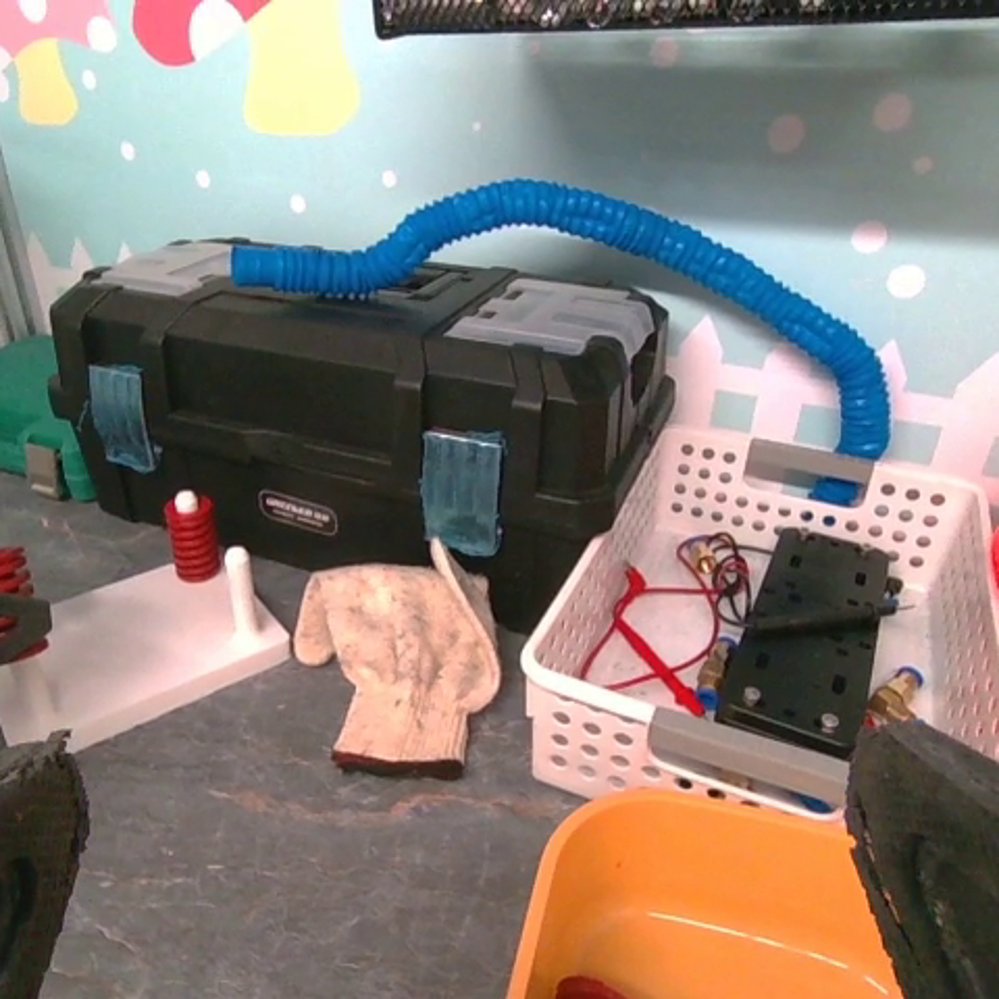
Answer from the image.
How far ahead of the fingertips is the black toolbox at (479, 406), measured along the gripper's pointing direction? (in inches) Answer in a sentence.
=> The fingertips would come level with the black toolbox at (479, 406) after a forward move of 13.1 inches.
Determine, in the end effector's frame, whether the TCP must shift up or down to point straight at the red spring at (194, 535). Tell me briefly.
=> Move down.
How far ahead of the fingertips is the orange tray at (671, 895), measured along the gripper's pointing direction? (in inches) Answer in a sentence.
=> The fingertips would come level with the orange tray at (671, 895) after a forward move of 6.2 inches.
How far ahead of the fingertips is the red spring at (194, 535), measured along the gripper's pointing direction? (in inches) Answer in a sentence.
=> The fingertips would come level with the red spring at (194, 535) after a forward move of 14.7 inches.
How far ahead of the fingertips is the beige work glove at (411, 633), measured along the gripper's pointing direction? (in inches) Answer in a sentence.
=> The fingertips would come level with the beige work glove at (411, 633) after a forward move of 11.4 inches.
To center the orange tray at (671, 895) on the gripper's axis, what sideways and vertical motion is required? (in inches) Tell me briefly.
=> Shift 3.7 inches right and 9.0 inches down.
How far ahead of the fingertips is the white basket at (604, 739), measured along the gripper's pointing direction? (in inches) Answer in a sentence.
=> The fingertips would come level with the white basket at (604, 739) after a forward move of 8.2 inches.
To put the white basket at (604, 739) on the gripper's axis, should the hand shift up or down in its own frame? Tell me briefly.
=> It's down in the gripper's frame.
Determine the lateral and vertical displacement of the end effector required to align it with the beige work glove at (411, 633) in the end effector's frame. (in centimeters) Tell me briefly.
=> You'd move 2.0 centimeters left and 19.4 centimeters down.
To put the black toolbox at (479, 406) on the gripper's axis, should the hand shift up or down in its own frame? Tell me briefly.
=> It's down in the gripper's frame.
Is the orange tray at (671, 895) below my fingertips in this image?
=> Yes.
